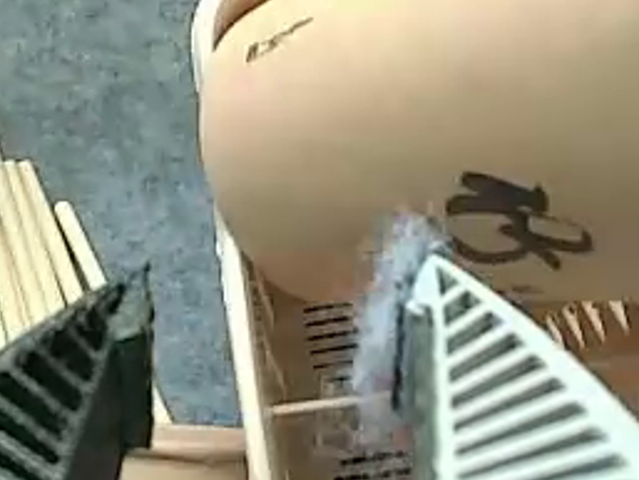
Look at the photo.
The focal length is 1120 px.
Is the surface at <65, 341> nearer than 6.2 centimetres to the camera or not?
no
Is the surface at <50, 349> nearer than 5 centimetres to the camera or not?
no
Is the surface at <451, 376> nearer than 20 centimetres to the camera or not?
yes
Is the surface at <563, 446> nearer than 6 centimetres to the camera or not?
no
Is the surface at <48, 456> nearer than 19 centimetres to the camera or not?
yes
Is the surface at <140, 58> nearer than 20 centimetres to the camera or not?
no
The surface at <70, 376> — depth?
11.7 centimetres
